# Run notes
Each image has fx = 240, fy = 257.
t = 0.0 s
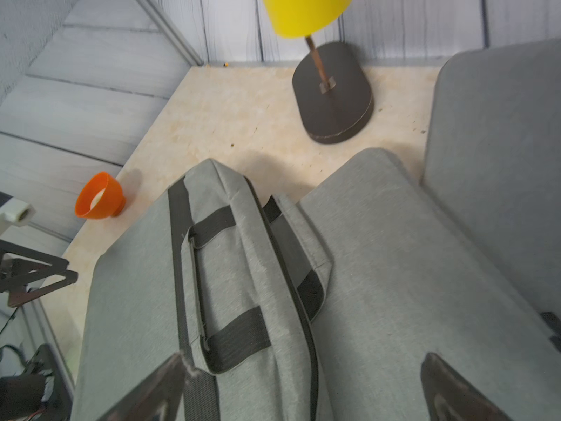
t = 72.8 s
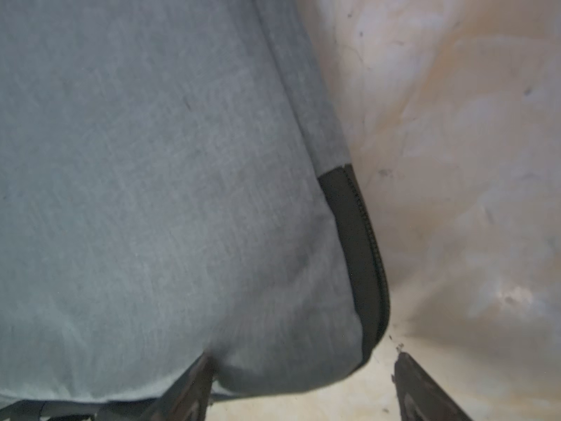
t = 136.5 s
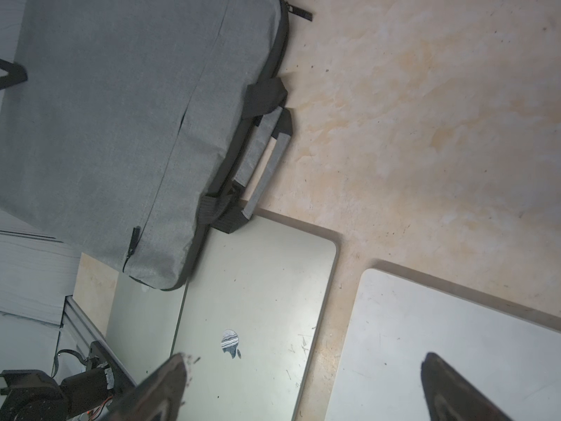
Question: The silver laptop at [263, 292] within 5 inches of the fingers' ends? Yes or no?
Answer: no

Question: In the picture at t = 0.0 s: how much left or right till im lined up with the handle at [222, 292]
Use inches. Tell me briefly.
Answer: Close to 3.4 inches left.

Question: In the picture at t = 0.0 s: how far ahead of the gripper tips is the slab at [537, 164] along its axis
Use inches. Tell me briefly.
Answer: Roughly 6.0 inches ahead of the tips.

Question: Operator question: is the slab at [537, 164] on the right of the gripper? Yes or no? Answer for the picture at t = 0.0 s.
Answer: yes

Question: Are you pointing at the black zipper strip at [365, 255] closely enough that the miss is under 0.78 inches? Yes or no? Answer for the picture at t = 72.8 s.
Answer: no

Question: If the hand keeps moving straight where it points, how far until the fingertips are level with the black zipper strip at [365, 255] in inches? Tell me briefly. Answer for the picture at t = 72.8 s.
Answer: About 0.8 inches, forward only.

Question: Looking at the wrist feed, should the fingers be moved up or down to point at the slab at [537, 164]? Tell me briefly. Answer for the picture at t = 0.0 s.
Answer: Go up.

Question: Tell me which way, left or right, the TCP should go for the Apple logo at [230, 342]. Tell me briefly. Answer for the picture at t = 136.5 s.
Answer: Left, no doubt.

